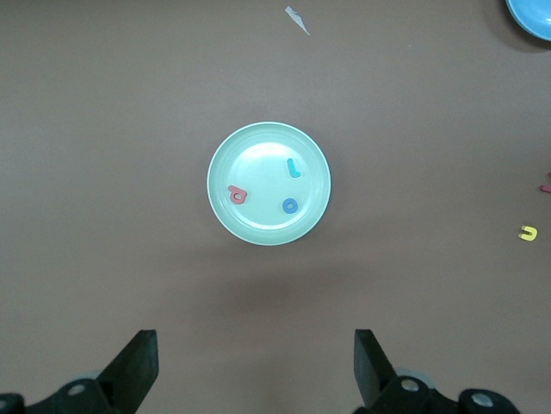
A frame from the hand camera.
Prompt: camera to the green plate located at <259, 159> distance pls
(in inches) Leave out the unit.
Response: 21.5

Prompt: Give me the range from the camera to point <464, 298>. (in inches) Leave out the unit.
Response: 23.1

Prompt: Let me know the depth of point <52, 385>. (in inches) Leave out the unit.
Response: 23.7

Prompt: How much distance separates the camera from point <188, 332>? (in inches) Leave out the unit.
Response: 23.3

